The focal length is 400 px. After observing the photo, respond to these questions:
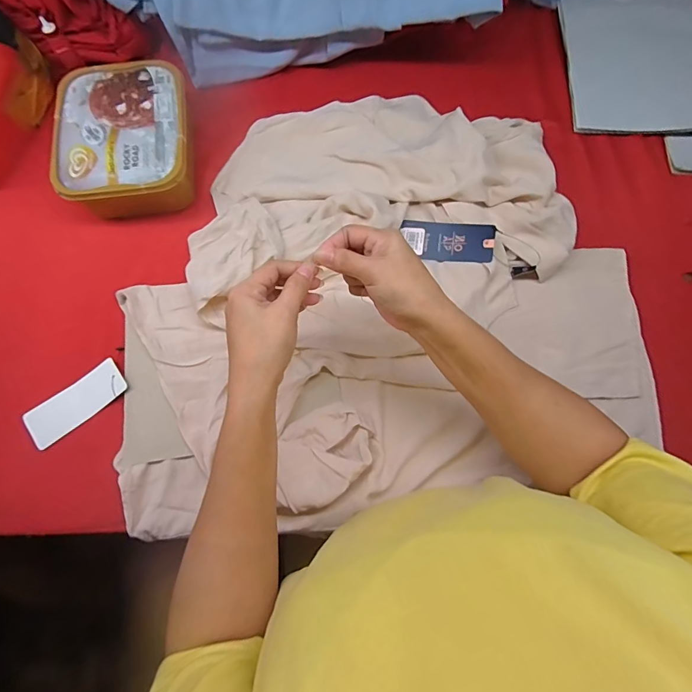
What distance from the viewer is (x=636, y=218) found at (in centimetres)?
52.3

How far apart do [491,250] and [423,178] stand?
5.13 inches

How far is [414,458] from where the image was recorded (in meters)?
0.45

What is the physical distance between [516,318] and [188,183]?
1.521 feet

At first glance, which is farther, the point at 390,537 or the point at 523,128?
the point at 523,128

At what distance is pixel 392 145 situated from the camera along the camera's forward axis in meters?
0.53

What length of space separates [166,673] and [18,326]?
1.451 feet

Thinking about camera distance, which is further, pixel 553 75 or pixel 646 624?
pixel 553 75

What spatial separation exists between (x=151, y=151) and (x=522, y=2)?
2.071 ft

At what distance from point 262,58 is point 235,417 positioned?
54.2cm

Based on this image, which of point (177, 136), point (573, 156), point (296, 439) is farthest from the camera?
point (573, 156)

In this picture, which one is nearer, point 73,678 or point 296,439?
point 296,439

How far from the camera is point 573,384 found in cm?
47.7

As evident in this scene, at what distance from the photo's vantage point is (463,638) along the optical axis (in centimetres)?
21.1

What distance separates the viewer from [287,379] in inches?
18.34

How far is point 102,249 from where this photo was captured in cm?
51.5

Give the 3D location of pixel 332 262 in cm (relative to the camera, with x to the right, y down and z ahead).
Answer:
(-1.2, -7.4, 34.3)

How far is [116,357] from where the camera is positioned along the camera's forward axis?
47.9 cm

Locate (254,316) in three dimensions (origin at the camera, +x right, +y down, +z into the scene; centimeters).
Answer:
(-7.3, -2.4, 31.2)

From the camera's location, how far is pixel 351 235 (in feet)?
1.15

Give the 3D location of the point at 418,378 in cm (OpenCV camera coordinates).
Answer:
(8.4, 3.7, 47.1)

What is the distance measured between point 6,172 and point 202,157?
0.924 feet

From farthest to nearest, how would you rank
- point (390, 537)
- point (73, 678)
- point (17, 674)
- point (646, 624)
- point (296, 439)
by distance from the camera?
point (73, 678) > point (17, 674) > point (296, 439) > point (390, 537) > point (646, 624)
